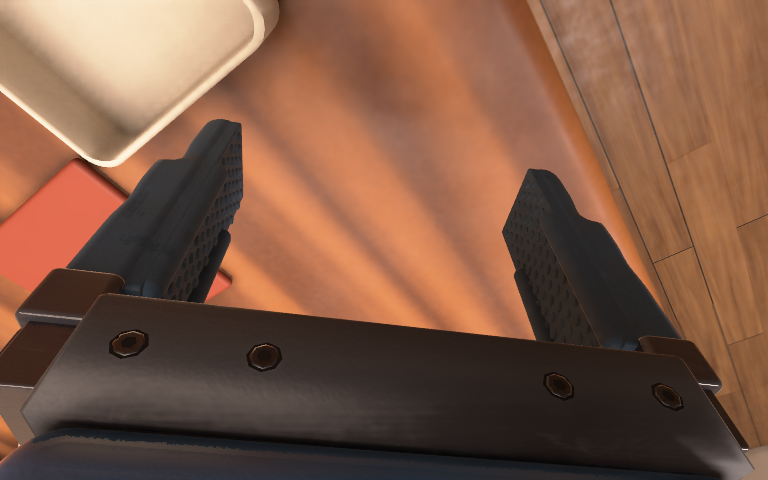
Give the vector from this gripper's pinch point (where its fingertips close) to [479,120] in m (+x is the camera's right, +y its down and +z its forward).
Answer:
(0.042, -0.032, 0.038)

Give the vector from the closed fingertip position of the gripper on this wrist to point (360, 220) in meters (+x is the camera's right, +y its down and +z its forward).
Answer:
(-0.012, 0.010, 0.069)

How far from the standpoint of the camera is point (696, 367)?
8.5 cm

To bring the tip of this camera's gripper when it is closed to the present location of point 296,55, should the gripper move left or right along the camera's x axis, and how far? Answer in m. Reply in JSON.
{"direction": "left", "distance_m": 0.034}

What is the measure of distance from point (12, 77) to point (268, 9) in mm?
93

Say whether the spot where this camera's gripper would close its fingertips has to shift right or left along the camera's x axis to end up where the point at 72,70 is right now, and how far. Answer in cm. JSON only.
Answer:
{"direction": "left", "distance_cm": 12.2}

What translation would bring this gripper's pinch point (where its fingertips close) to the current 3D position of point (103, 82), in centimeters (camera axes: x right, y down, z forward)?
(-11.2, -4.3, 2.3)

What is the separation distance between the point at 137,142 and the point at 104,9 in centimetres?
5.0

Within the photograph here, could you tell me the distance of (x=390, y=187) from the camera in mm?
210

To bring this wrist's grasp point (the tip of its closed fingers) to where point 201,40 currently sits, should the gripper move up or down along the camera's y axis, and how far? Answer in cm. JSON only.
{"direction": "up", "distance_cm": 5.5}

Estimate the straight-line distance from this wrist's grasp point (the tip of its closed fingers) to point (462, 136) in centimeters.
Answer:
6.1

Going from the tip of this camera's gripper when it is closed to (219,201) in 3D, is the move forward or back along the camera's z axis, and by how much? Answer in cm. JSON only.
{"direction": "back", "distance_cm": 3.0}

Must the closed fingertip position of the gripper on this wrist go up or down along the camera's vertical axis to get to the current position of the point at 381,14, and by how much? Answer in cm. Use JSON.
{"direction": "up", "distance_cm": 6.4}

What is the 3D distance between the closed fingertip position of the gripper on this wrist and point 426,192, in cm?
6.3

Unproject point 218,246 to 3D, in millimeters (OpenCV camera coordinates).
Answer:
(-47, 2, 125)

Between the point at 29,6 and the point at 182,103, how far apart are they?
0.070m

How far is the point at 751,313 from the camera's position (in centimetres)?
165.2

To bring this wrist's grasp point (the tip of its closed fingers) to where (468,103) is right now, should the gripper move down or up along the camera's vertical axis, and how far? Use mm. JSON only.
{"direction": "up", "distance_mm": 37}

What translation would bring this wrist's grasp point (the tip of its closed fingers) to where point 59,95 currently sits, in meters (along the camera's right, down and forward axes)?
(-0.122, -0.034, 0.013)

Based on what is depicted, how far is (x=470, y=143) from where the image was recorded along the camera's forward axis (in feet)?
0.645
